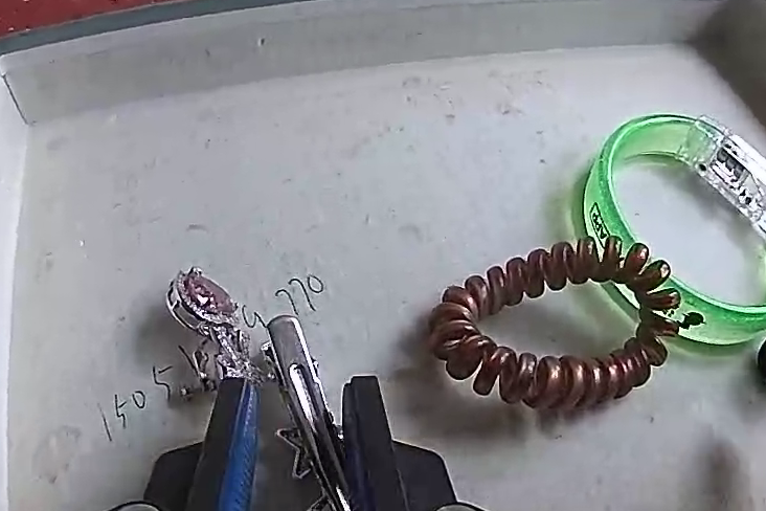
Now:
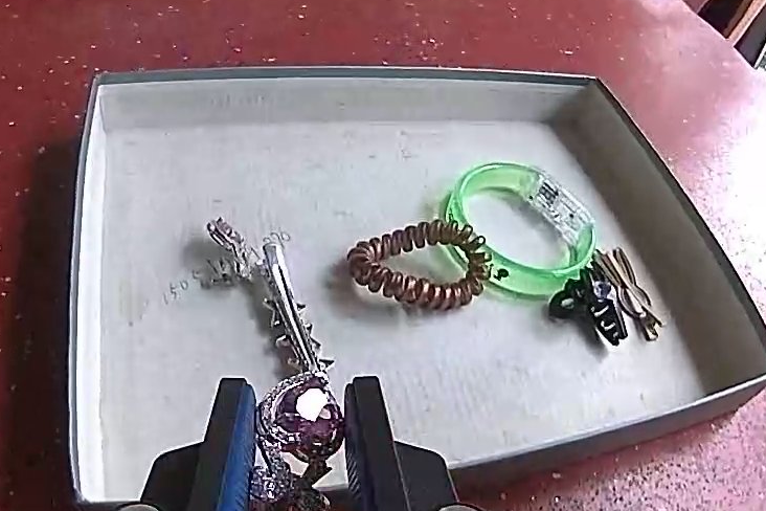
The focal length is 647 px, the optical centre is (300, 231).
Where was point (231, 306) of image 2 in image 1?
hidden
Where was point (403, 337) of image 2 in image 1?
[537, 466]
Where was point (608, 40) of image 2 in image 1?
out of view
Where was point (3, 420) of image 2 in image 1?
out of view
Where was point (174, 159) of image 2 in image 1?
[127, 159]
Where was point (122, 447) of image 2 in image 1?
out of view
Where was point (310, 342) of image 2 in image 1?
hidden
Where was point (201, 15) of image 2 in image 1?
out of view
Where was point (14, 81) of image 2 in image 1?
out of view
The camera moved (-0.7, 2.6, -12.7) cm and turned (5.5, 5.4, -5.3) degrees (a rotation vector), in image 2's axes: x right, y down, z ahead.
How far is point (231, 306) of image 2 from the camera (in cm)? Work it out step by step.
Same point in image 1: hidden, so can't triangulate
Depth by eye ≈ 25.8 cm
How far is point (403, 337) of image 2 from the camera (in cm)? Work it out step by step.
Same point in image 1: (537, 466)
Lens distortion: too large to triangulate
Depth by eye ≈ 25.6 cm
